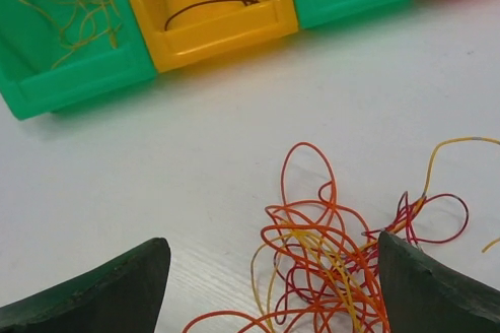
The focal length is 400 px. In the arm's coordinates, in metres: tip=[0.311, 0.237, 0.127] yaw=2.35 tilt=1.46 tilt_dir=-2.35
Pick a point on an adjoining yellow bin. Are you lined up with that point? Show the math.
Adjoining yellow bin: pixel (208, 2)
Spot straight below the gripper: (305, 323)
Offset right in the image ≈ -0.080 m
Offset up in the image ≈ 0.304 m
Image right, in the arm's axes = (cos(yaw), sin(yaw)) = (cos(2.35), sin(2.35)) = (-0.703, 0.711)
Image up, in the arm's axes = (-sin(yaw), cos(yaw)) = (-0.711, -0.703)
Move = offset right × image right + offset up × image up = -0.080 × (-0.703, 0.711) + 0.304 × (-0.711, -0.703) = (-0.160, -0.271) m
Goal = tip + move = (0.311, 0.237) + (-0.160, -0.271) = (0.151, -0.034) m
Distance to move = √((-0.160)² + (-0.271)²) = 0.315 m
Lined up (within 0.02 m)? 0.315 ≥ 0.02, so no
